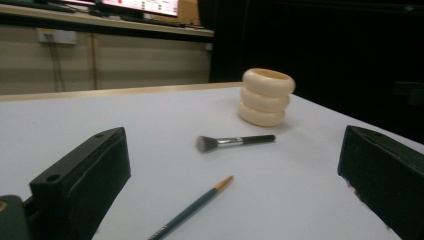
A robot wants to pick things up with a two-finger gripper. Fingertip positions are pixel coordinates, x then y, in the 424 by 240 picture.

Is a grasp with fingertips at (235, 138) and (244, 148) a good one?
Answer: Yes

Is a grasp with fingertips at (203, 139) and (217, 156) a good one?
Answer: No

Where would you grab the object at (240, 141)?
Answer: [[226, 136], [243, 152]]

